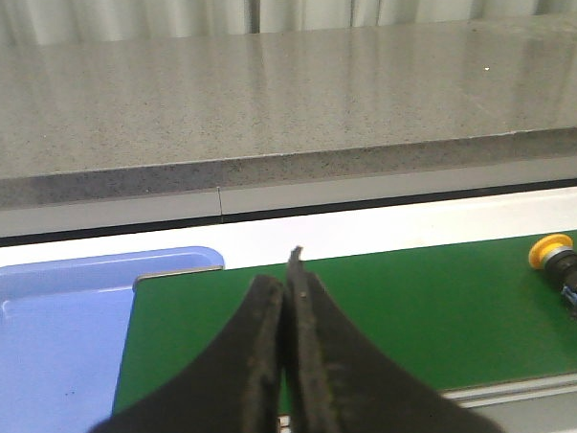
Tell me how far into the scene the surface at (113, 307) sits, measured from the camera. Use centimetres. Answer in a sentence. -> Looking through the camera, the surface at (113, 307) is about 48.9 centimetres away.
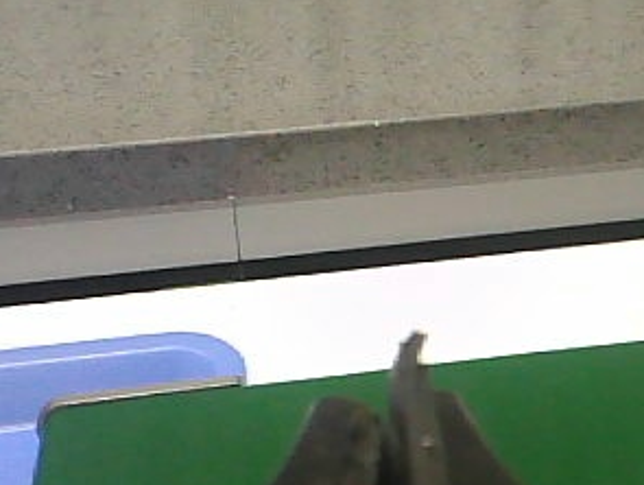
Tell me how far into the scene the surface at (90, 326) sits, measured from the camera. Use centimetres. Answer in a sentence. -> Looking through the camera, the surface at (90, 326) is about 59.0 centimetres away.
